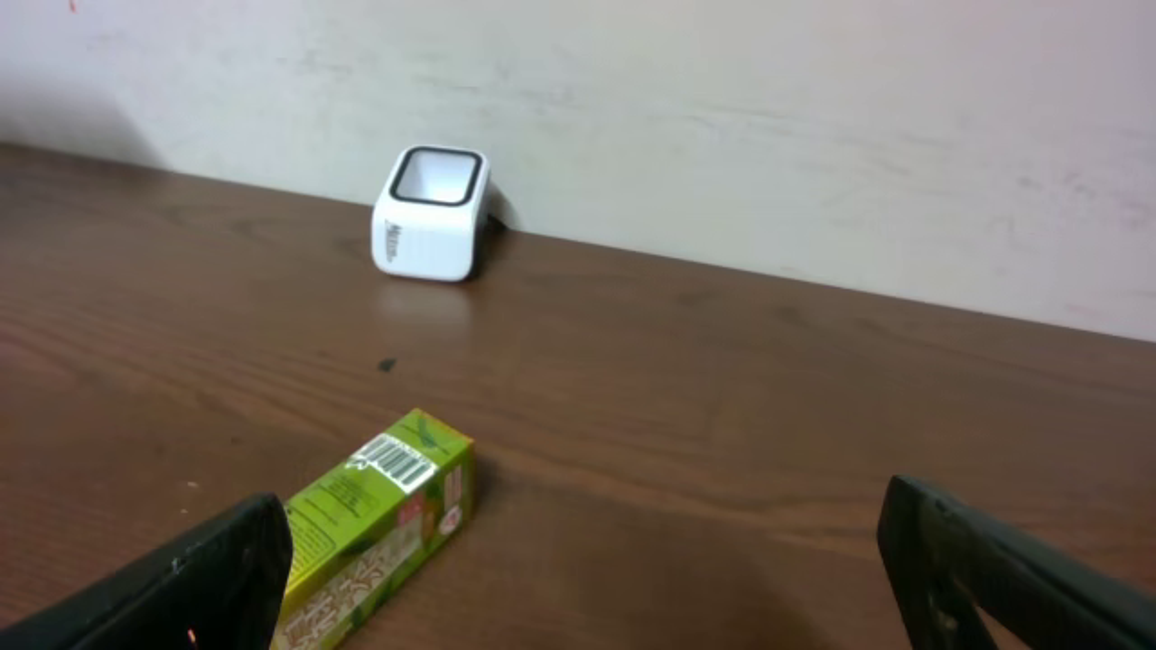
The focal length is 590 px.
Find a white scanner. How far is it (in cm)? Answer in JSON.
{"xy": [430, 201], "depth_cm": 48.6}
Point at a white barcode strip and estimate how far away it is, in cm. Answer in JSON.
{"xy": [387, 454], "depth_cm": 24.8}
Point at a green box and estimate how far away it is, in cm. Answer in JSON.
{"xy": [380, 513], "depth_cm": 22.1}
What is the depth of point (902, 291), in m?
0.553
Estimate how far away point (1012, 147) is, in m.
0.476
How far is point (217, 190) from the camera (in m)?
0.637
